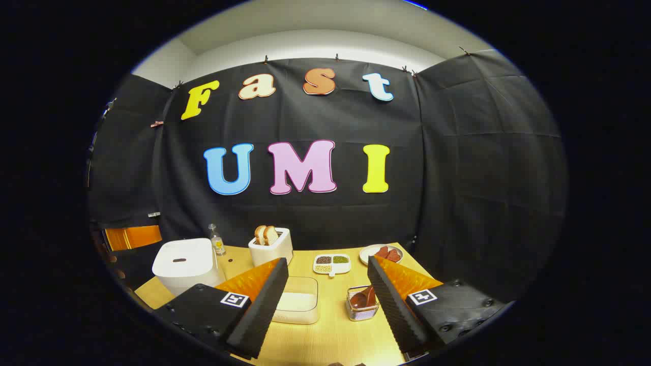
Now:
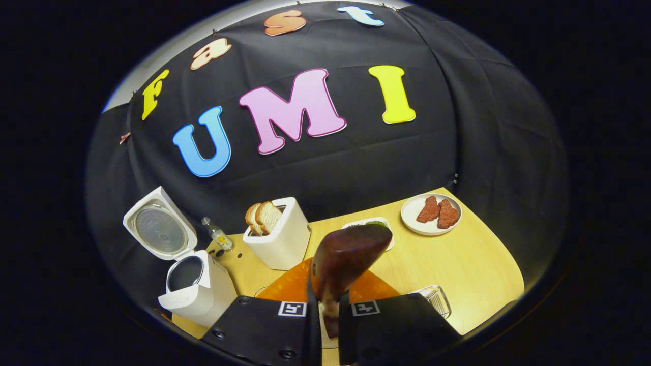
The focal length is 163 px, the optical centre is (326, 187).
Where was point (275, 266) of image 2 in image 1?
hidden
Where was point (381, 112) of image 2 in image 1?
[363, 182]
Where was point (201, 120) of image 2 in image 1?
[234, 149]
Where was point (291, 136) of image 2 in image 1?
[296, 187]
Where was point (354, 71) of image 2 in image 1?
[353, 146]
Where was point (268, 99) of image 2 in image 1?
[288, 154]
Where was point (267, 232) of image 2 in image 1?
[268, 244]
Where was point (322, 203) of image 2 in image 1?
[305, 240]
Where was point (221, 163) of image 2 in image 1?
[238, 189]
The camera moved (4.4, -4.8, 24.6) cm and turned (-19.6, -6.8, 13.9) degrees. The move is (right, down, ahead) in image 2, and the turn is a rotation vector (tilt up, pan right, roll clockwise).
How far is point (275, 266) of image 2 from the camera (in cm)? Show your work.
In image 1: hidden, so can't triangulate
Depth ~ 41.3 cm
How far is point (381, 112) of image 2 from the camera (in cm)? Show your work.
In image 1: (363, 182)
Lens distortion: too large to triangulate
Depth ~ 55.3 cm
